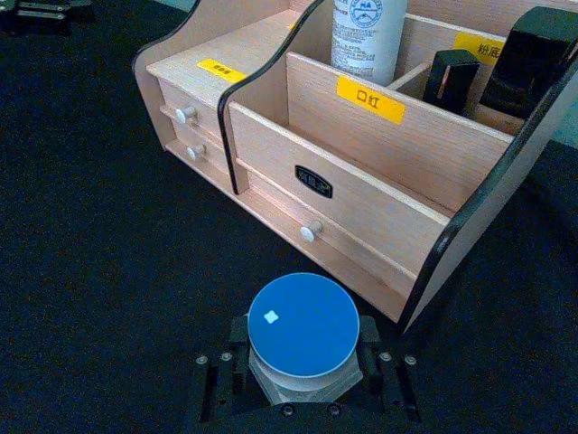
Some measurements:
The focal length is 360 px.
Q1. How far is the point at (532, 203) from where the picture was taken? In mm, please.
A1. roughly 283 millimeters

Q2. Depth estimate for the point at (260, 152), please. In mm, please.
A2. roughly 243 millimeters

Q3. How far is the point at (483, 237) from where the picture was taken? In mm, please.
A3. roughly 264 millimeters

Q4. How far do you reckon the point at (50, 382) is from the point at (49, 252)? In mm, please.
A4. roughly 106 millimeters

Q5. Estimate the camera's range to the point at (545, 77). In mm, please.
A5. roughly 168 millimeters

